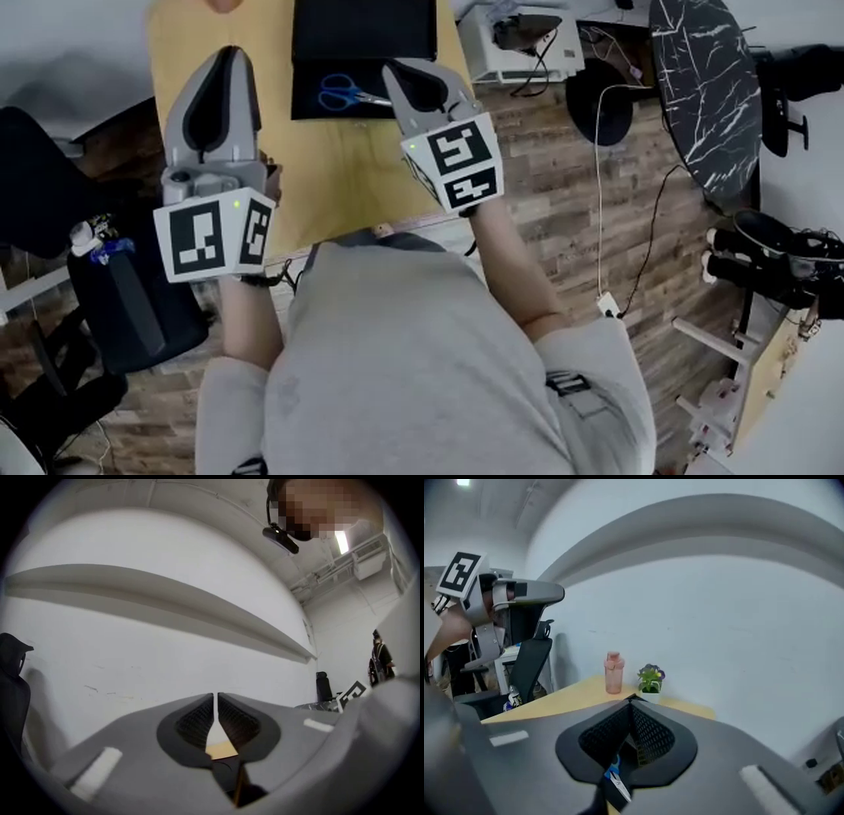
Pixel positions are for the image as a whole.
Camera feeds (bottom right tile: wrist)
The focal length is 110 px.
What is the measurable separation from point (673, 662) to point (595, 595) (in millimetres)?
578

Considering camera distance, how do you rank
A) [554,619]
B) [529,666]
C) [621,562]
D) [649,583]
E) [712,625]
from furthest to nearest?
[554,619], [529,666], [621,562], [649,583], [712,625]

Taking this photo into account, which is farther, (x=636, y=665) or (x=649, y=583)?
(x=636, y=665)

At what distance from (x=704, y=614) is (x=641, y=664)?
344mm

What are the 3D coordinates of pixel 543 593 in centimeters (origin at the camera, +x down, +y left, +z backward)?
(-7.6, 12.8, -12.8)

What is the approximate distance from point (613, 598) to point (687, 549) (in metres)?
0.424

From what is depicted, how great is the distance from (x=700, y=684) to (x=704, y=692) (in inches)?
1.78

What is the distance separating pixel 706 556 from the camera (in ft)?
1.108

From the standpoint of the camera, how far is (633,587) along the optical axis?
0.516 meters

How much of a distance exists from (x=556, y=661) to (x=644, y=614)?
1.044 m

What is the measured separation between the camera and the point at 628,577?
1.717 ft

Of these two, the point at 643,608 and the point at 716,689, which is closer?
the point at 716,689

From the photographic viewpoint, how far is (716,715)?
390 millimetres

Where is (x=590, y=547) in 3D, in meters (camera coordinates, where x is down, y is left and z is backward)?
(-0.577, 0.251, -0.517)

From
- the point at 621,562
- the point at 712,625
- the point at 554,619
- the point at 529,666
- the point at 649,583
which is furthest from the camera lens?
the point at 554,619

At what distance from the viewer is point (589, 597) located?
675mm

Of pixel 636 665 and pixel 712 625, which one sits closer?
pixel 712 625

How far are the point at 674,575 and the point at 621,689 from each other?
56.8 centimetres

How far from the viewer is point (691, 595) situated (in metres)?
0.396

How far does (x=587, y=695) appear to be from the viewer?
18.31 inches

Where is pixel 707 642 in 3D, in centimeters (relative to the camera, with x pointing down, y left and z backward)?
(-1.5, -27.7, -39.3)

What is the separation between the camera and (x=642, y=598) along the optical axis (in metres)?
0.501

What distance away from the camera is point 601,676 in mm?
653
